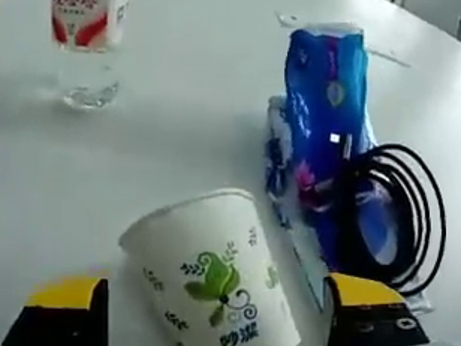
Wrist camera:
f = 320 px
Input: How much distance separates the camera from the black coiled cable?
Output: Around 9 inches.
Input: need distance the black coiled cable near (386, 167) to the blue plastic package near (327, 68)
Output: Around 4 inches.
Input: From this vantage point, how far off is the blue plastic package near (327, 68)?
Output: Around 9 inches.
